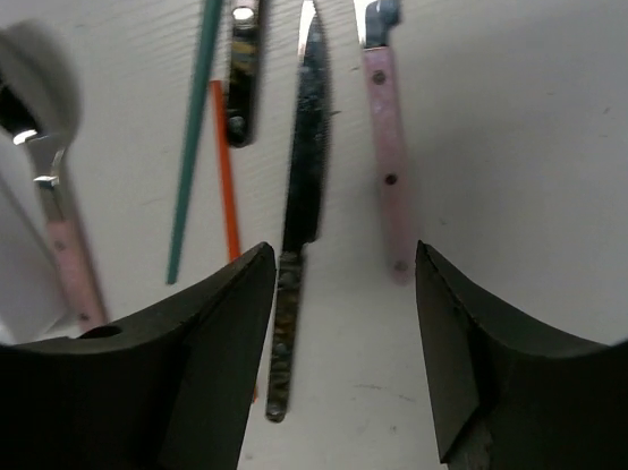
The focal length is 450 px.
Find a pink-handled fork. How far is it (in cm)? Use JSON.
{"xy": [71, 262], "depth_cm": 23.2}
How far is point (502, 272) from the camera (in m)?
0.226
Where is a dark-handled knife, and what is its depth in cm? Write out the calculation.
Pixel: (300, 211)
Endpoints: (286, 209), (320, 212)
Span in pixels = √((320 − 286)² + (212 − 209)²) = 34 px
Actual span ≈ 1.7 cm
Depth = focal length × actual span ÷ span in pixels = 450 × 1.7 ÷ 34 = 22.5 cm
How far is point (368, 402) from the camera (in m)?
0.265
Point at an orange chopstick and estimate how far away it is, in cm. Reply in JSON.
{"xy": [228, 177], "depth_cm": 21.5}
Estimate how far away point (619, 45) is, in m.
0.183
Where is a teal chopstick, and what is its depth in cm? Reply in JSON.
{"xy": [198, 96], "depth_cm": 20.2}
